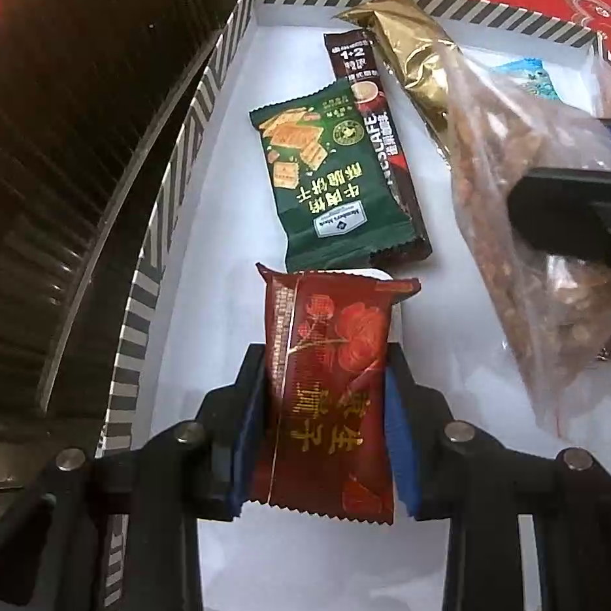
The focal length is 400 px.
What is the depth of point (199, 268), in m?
0.17
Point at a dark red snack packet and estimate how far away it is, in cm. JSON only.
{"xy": [329, 391], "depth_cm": 10.3}
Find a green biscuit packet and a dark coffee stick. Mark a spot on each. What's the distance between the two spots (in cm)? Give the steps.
Green biscuit packet: pixel (322, 174), depth ≈ 17.1 cm
Dark coffee stick: pixel (381, 129), depth ≈ 18.1 cm
Difference in the image plane ≈ 3.7 cm
Depth difference = 18.1 - 17.1 = 1.0 cm
Straight-line distance = √(difference in the image plane² + depth difference²) = √(3.7² + 1.0²) = 3.8 cm
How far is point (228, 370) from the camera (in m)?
0.15
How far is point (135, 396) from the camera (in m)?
0.13
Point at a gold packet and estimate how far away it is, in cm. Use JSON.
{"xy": [420, 57], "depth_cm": 16.7}
